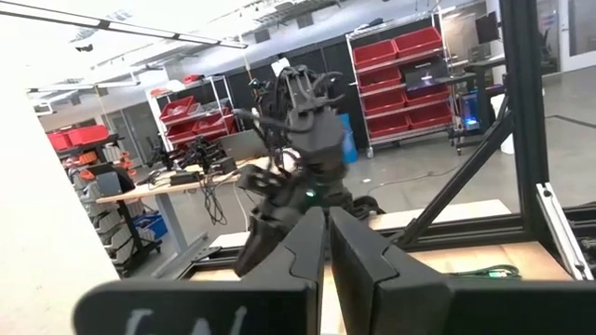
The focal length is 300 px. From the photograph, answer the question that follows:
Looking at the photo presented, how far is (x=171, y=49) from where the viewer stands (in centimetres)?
463.9

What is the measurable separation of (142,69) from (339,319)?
5.186m

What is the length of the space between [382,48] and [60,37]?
14.149 feet

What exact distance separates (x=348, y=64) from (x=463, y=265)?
4.410 metres

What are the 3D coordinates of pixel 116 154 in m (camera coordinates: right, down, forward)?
(-1.751, -0.146, 2.854)

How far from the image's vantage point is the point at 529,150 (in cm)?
49.1

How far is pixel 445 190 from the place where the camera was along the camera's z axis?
552mm

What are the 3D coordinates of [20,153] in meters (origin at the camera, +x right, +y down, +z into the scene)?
(-0.186, -0.011, 0.198)

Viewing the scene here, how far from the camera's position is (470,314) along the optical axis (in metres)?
0.036

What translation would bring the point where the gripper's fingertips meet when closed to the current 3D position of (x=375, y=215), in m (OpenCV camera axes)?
(0.181, 0.096, 0.657)

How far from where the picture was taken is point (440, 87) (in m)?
4.145

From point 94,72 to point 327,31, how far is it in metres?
3.525

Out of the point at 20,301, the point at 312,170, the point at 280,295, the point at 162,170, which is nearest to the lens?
the point at 280,295

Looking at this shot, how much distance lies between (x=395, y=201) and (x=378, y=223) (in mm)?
2245

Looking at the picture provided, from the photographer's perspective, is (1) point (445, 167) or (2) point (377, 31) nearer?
(1) point (445, 167)

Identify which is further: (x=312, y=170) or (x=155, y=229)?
(x=155, y=229)

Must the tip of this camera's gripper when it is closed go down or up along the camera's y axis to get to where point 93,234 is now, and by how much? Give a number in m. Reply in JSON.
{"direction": "down", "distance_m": 0.031}

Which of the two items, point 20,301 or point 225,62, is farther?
point 225,62

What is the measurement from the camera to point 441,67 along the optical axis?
13.398 feet

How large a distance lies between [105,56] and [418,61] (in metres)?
4.474

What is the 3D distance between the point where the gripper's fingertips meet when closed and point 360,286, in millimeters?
39

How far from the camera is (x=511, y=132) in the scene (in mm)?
494

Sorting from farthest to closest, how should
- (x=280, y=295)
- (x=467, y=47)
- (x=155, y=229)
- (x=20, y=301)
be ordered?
(x=467, y=47), (x=155, y=229), (x=20, y=301), (x=280, y=295)

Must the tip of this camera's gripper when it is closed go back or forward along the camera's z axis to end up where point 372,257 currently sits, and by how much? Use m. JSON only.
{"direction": "back", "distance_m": 0.041}

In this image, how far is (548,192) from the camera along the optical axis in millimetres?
493

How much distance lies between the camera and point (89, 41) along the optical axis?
4.129 metres

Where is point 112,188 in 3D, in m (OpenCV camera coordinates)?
(-1.563, 0.151, 2.484)
